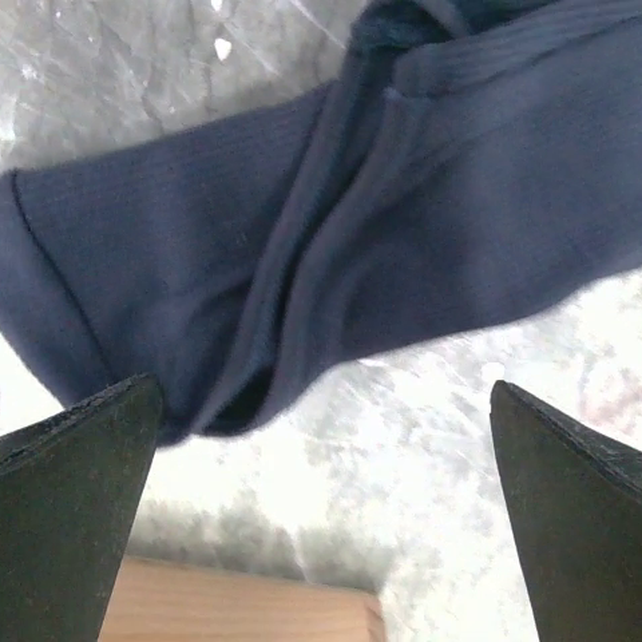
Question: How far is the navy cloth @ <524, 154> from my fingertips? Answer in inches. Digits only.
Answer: 3

